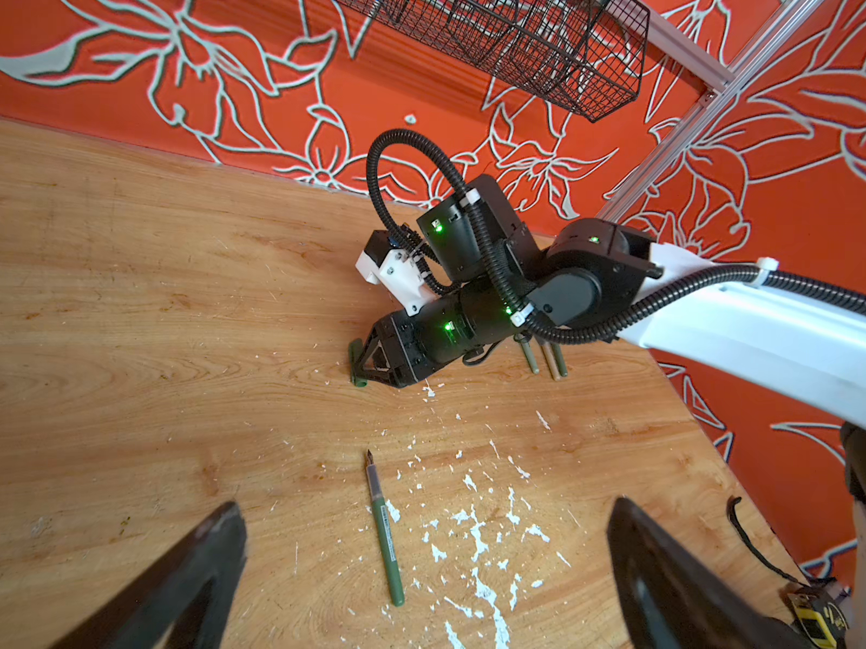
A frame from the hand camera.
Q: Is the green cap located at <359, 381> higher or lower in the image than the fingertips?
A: The green cap located at <359, 381> is higher in the image.
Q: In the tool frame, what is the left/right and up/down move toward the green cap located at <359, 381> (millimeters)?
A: To line the gripper up with the green cap located at <359, 381> in its own frame, it should move 66 mm left and 163 mm down.
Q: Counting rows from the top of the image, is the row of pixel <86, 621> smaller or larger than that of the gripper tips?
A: The row number is larger for pixel <86, 621>.
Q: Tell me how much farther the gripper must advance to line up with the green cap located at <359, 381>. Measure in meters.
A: Depth-wise, along the approach, the green cap located at <359, 381> lies in front of the fingers by 0.275 m.
